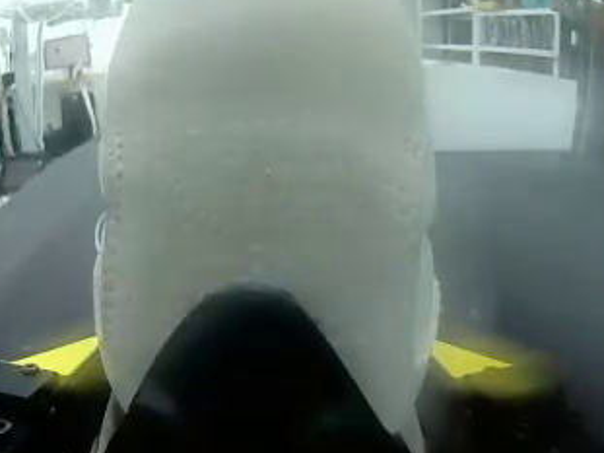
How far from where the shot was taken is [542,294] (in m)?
0.175

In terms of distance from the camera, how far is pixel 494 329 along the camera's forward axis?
154 millimetres

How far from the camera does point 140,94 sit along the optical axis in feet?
0.210

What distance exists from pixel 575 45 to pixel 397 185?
12.176 feet

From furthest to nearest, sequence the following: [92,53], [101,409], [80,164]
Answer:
[92,53] → [80,164] → [101,409]

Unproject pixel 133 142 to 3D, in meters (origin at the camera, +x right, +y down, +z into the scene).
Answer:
(-0.029, -0.014, 0.065)

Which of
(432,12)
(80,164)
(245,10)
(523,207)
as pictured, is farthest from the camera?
(432,12)

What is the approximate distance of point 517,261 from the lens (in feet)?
0.676

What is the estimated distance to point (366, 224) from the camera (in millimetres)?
69

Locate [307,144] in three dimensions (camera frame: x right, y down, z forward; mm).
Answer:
(1, -13, 67)

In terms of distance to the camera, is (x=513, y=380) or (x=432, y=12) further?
(x=432, y=12)

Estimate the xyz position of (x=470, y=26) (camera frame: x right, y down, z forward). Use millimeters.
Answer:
(1902, -2139, 3843)

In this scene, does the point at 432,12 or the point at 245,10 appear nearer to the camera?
the point at 245,10

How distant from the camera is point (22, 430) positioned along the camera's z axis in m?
0.055

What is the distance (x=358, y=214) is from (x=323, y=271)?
0.036 feet

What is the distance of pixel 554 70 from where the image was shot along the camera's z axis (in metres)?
2.800

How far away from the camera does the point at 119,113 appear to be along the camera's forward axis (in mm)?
64

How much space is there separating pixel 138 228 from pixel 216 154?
0.018 meters

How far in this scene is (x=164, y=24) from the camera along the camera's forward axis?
6.3cm

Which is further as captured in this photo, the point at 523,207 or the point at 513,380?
the point at 523,207

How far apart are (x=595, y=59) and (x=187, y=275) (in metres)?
3.771

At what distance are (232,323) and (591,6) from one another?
150.47 inches

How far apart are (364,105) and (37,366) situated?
0.087m
